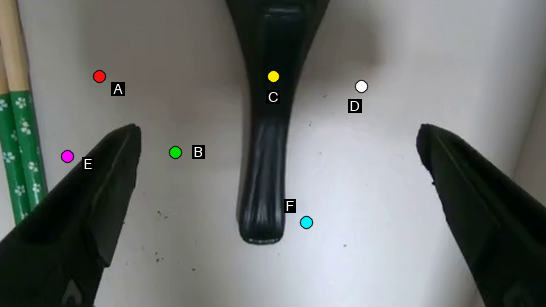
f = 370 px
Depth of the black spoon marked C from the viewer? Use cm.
15.2
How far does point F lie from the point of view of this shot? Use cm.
19.3
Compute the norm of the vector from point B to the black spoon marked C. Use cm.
6.4
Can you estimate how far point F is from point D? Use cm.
7.5
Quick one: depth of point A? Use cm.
16.4
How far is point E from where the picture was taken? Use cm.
17.1
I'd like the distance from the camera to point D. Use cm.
17.5
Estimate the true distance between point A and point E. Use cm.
4.2
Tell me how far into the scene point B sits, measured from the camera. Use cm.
17.9
